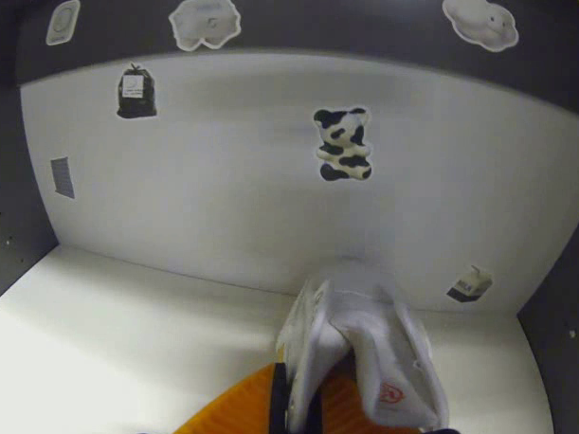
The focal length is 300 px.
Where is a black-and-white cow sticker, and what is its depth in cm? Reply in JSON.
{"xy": [341, 152], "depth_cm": 17.0}
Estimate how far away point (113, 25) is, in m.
0.13
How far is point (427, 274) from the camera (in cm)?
21.0
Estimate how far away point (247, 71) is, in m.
0.15
